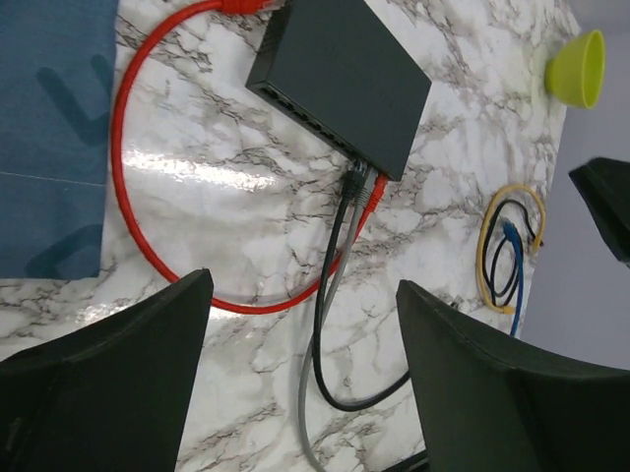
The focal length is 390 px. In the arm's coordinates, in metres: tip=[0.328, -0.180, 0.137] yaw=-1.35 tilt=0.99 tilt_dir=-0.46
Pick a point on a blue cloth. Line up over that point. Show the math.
Blue cloth: pixel (57, 43)
Spot straight below the gripper: (171, 247)
Error right in the picture ≈ -0.053 m
Error up in the picture ≈ 0.103 m
Picture right, in the arm's axes = (cos(yaw), sin(yaw)) = (cos(-1.35), sin(-1.35)) = (0.219, -0.976)
Picture up, in the arm's axes = (-sin(yaw), cos(yaw)) = (0.976, 0.219)
Move = error right × picture right + error up × picture up = -0.053 × (0.219, -0.976) + 0.103 × (0.976, 0.219) = (0.089, 0.074) m
New position = tip + move = (0.328, -0.180) + (0.089, 0.074) = (0.417, -0.106) m
Distance to move = √(0.089² + 0.074²) = 0.116 m
Already lined up (within 0.02 m)? 0.116 ≥ 0.02, so no
